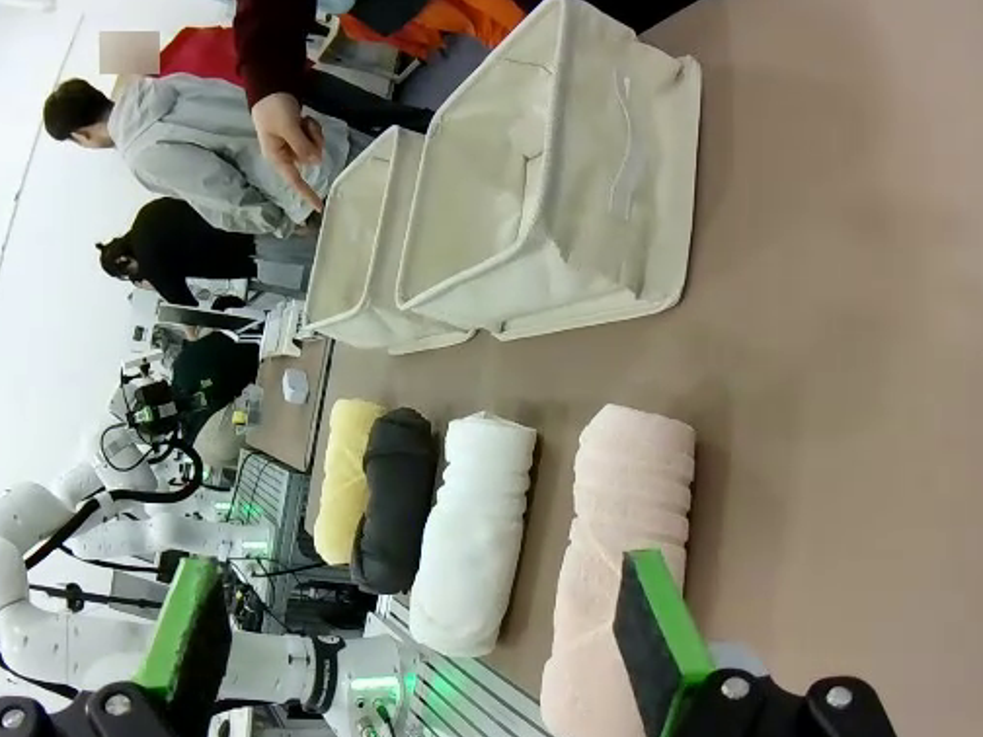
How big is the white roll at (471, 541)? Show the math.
True size: about 20.9 cm
Endpoints: (447, 653), (498, 418)
Size in pixels = sqrt((498 - 447)^2 + (653 - 418)^2) = 240 px
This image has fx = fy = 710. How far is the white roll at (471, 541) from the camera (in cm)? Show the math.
Depth = focal length * true size / size in pixels = 710 * 20.9 / 240 = 61.8 cm
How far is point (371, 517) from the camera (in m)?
0.786
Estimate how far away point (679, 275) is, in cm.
48.6
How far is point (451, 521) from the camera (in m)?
0.595
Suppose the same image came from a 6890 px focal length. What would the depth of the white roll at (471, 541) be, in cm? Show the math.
Depth = focal length * true size / size in pixels = 6890 * 20.9 / 240 = 600.0 cm
